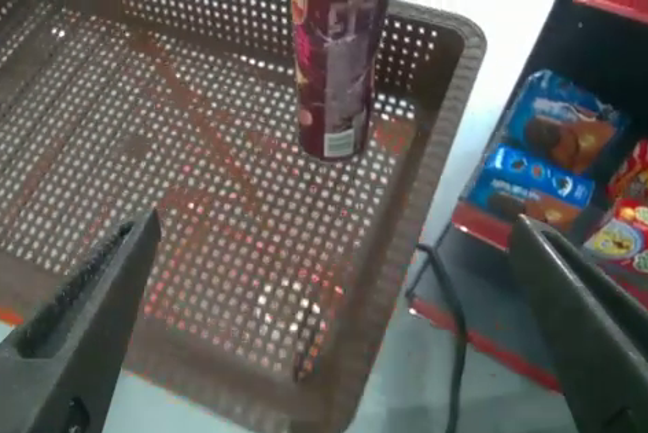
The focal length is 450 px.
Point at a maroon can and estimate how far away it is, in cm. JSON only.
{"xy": [335, 25], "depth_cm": 26.5}
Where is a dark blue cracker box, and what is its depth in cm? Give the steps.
Pixel: (522, 186)
Endpoints: (481, 171), (579, 213)
Span in the image = √((579 - 481)² + (213 - 171)²) = 107 px
True span ≈ 13.6 cm
Depth = focal length · true span / span in the image = 450 · 13.6 / 107 = 57.2 cm
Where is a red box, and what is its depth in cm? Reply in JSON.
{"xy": [647, 241], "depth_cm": 57.8}
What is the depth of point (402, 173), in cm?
40.1
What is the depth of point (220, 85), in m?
0.453
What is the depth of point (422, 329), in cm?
114.5
